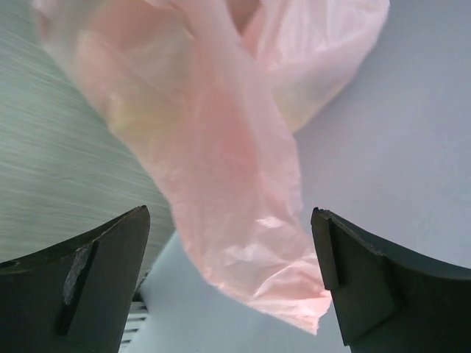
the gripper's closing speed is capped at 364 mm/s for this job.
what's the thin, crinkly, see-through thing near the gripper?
it looks like a thin plastic bag.

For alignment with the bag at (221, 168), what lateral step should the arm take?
0.8 cm left

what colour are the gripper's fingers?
black

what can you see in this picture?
there's a crumpled pink plastic bag, two black gripper fingers, a pale smooth surface and a greyish-green surface.

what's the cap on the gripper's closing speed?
the closing speed is capped at 364 mm/s.

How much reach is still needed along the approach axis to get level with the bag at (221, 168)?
About 5.0 cm

